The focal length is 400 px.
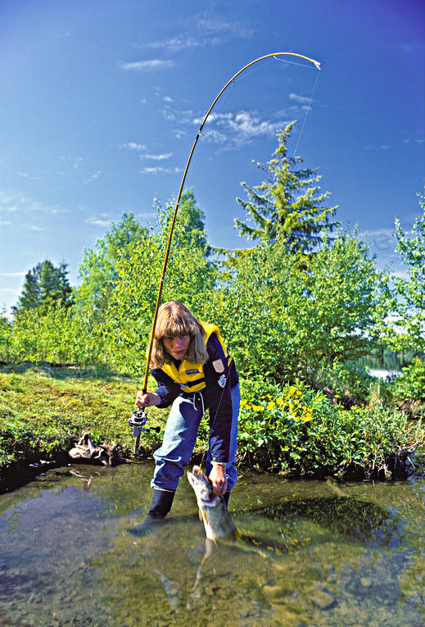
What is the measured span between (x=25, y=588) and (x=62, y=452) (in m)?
3.15

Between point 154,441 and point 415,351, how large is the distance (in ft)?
36.5

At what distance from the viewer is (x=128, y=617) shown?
2359 mm

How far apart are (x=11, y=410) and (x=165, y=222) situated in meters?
4.96

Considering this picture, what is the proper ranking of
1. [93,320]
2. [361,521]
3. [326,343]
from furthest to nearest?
[93,320] → [326,343] → [361,521]

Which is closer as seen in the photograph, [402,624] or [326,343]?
[402,624]

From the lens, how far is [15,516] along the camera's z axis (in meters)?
3.70

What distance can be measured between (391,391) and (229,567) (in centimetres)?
1131

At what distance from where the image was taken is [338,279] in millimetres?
12203

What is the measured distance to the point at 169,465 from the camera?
3479mm

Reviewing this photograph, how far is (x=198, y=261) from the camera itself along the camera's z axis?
11.1m

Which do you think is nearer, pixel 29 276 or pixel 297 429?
pixel 297 429

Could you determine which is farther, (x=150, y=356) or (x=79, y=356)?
(x=79, y=356)

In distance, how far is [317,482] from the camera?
532 centimetres

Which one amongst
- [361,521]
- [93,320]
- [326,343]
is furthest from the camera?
[93,320]

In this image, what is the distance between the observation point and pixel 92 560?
2965 mm

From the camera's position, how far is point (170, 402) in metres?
3.88

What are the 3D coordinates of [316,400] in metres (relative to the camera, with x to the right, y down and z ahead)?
(1.60, 1.33, 6.16)

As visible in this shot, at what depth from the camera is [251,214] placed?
73.0 feet

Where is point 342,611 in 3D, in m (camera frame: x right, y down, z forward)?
(0.82, 1.87, 2.52)

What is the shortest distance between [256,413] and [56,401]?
4511 millimetres

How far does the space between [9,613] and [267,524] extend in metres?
2.27

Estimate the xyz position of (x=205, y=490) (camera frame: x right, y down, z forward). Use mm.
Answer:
(-58, 1380, 3125)
